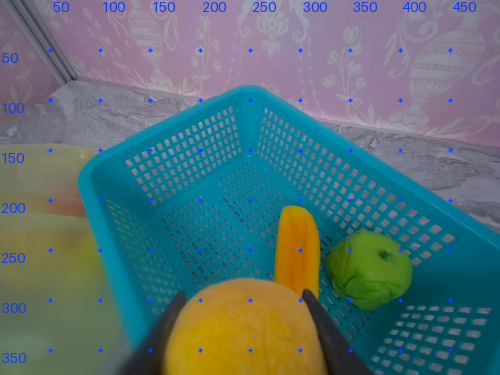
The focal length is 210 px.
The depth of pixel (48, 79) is 56 cm.
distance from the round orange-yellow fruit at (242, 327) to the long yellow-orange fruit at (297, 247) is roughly 17 cm
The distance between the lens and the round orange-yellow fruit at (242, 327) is 6 cm.
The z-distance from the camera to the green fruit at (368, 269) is 20 cm.
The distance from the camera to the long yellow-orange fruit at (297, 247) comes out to 23 cm.
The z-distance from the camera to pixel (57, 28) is 50 cm.
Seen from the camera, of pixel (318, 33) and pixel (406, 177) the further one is pixel (318, 33).
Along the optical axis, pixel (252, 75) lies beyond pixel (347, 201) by 18 cm.
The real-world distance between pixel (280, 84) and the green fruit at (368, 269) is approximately 36 cm.
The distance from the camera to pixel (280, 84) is 44 cm.
